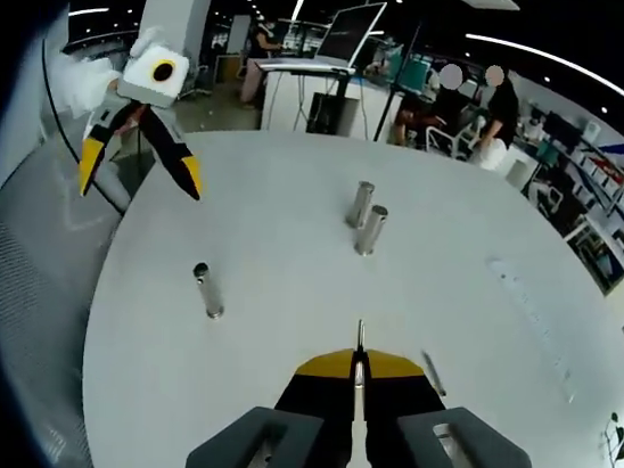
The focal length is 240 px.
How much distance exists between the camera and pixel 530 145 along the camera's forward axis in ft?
8.28

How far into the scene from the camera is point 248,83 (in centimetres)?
302.7

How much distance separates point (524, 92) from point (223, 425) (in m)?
5.67

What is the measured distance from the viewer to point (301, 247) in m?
0.29

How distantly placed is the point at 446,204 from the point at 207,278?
0.46 m

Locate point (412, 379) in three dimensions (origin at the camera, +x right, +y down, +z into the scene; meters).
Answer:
(0.036, 0.055, 0.073)

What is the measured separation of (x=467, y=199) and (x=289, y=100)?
183.5 cm

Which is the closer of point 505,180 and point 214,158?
point 214,158

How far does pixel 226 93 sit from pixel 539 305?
4886 mm

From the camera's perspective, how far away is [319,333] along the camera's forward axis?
8.36 inches

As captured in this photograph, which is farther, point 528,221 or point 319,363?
point 528,221

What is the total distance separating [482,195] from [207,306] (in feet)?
2.22

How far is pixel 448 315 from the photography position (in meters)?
0.24

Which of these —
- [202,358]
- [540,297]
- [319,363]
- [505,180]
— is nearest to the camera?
[319,363]

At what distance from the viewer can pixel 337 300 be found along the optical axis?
0.24 meters

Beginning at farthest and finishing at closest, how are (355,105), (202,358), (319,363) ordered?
(355,105)
(202,358)
(319,363)

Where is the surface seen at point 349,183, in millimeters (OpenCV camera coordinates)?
(65, -90, 423)

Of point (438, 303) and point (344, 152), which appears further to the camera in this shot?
point (344, 152)

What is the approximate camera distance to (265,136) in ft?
1.73

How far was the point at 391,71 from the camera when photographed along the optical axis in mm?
1531

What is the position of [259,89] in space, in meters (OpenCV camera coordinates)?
(-0.878, -2.192, 3.164)

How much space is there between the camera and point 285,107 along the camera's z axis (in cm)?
190.8

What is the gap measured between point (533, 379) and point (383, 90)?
2142 millimetres
